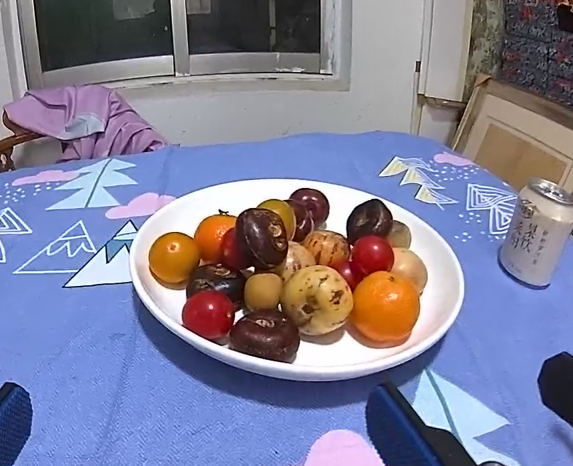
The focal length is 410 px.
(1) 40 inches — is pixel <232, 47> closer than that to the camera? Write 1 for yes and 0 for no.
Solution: 0
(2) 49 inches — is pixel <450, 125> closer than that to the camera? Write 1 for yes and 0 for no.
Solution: 0
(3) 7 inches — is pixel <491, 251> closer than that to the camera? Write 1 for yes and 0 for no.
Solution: 0
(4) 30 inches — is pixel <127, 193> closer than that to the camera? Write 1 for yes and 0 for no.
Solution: 1
